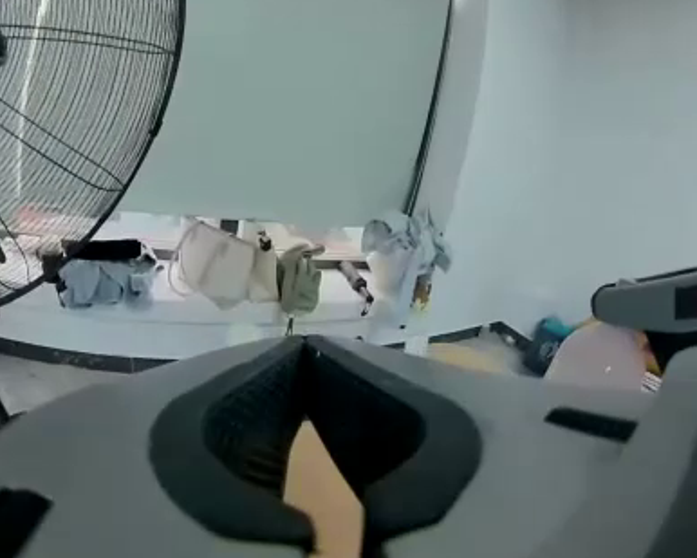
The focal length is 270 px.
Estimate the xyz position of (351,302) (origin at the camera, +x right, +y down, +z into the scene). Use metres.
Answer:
(0.012, 0.098, 1.157)

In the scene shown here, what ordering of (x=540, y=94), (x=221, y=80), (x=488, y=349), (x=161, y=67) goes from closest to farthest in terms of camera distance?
(x=161, y=67) < (x=221, y=80) < (x=540, y=94) < (x=488, y=349)

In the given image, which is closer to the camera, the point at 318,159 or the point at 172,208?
the point at 172,208

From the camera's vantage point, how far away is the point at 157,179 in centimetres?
77.3

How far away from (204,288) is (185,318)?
0.456ft

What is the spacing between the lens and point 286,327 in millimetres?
1011

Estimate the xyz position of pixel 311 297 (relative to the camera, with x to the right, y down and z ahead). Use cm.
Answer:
(-13.0, 6.7, 98.9)

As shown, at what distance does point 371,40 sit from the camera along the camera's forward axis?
2.857 ft

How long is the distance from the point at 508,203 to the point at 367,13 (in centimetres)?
119.3

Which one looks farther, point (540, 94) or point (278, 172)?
point (540, 94)

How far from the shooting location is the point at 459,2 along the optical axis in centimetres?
91.0

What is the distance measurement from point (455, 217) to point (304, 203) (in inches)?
27.40

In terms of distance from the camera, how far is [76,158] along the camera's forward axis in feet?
0.732

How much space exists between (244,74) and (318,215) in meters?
0.658

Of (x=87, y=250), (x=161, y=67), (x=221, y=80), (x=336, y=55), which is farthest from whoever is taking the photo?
(x=336, y=55)

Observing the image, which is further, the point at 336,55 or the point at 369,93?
the point at 369,93

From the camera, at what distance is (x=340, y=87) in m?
0.922

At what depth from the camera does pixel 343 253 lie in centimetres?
145.7

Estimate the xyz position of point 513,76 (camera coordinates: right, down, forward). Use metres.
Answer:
(0.872, -0.925, 1.038)

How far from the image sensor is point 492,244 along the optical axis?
147.4 centimetres

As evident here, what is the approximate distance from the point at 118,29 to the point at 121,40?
16 millimetres

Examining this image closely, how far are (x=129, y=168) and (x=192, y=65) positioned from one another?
2.342 feet

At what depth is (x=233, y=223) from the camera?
3.368 feet
